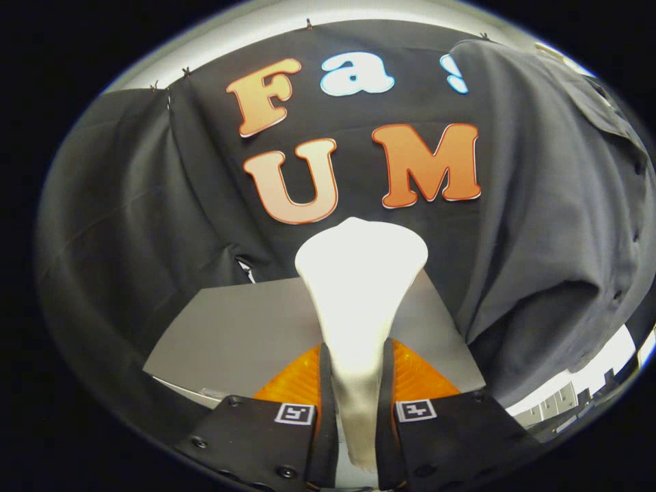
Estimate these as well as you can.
- Check which of the point at (249, 186) and the point at (292, 323) is farther from the camera. Return JSON.
- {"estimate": "point at (249, 186)"}
- Work out how much farther the point at (447, 114) lies from the camera than the point at (471, 361) does. (in cm) Roughly is fine. Return JSON.
- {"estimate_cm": 38}
- Taking depth into account, what's the distance between the point at (447, 114) and the point at (292, 323), in cm? Roughly is fine. Return JSON.
- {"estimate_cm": 87}
- Give me the range from the camera to the point at (327, 160). (in cm) Roughly is fine. Return JSON.
- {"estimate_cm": 71}
- What's the depth of the point at (446, 291) in this frame, in cm? Roughly is fine. Return JSON.
- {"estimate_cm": 93}
